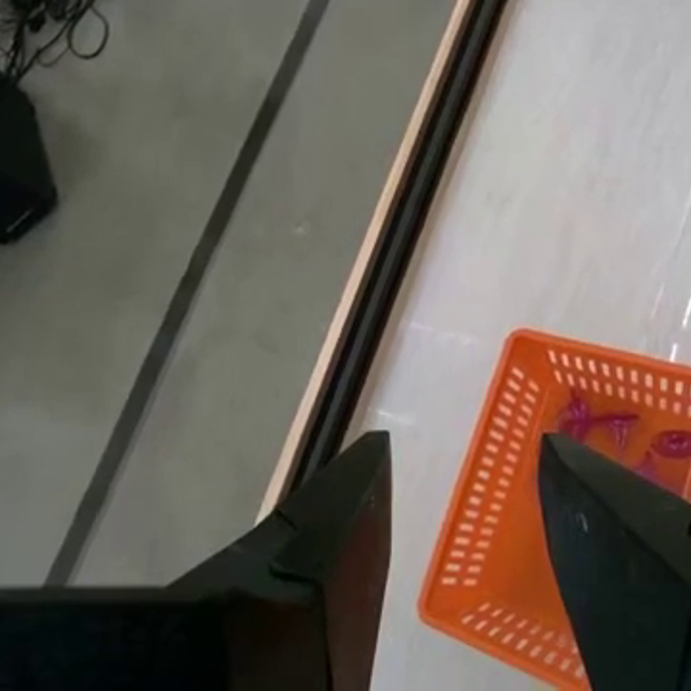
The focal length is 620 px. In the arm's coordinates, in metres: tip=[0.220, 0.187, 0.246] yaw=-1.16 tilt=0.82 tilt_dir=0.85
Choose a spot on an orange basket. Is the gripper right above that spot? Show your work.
Orange basket: at (603, 394)
Going straight down, the gripper lands at: (631, 549)
Gap right in the image ~ -0.003 m
Gap up in the image ~ 0.080 m
Image right, in the arm's axes = (cos(yaw), sin(yaw)) = (cos(-1.16), sin(-1.16)) = (0.399, -0.917)
Image up, in the arm's axes = (-sin(yaw), cos(yaw)) = (0.917, 0.399)
Move = gap right * image right + gap up * image up = -0.003 * (0.399, -0.917) + 0.080 * (0.917, 0.399) = (0.072, 0.035) m
New position = tip + move = (0.220, 0.187) + (0.072, 0.035) = (0.292, 0.222) m
Distance to move = sqrt(0.072**2 + 0.035**2) = 0.080 m
Lined up (within 0.02 m)? 0.080 >= 0.02, so no
